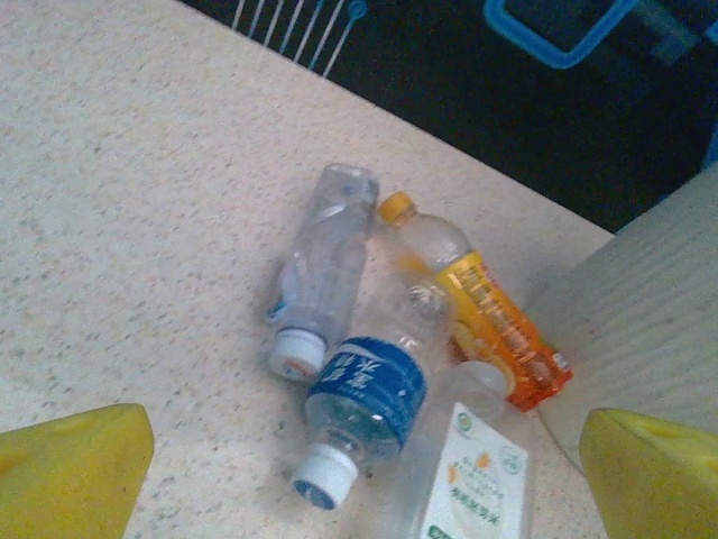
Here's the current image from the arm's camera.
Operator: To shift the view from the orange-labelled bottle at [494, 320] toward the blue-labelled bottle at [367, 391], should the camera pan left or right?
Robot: left
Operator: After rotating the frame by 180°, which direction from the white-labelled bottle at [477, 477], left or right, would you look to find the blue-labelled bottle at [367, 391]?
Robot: right
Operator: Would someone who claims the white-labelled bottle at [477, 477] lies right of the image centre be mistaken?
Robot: no
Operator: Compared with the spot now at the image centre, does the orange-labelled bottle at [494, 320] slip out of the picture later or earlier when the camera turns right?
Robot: later
